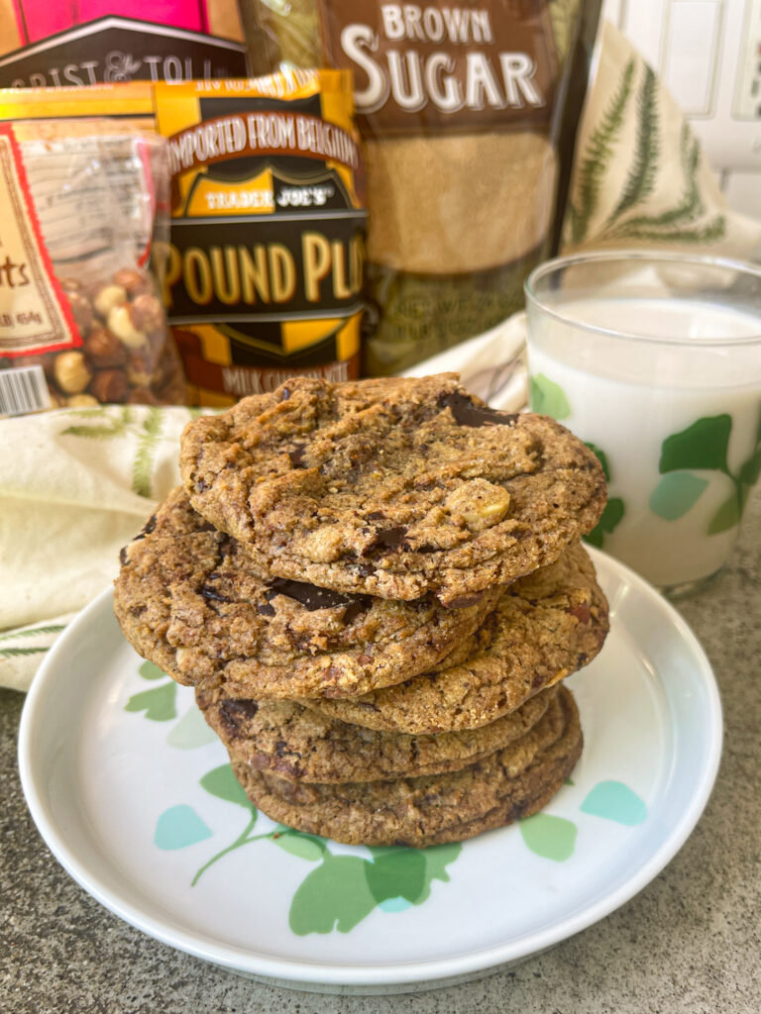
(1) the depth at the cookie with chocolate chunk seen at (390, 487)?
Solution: 26.6 cm.
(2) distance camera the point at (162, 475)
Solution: 40.0 cm.
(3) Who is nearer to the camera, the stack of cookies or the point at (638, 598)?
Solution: The stack of cookies.
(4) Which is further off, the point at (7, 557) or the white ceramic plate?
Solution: The point at (7, 557).
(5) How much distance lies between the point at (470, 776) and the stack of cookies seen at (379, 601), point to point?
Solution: 5.8 cm.
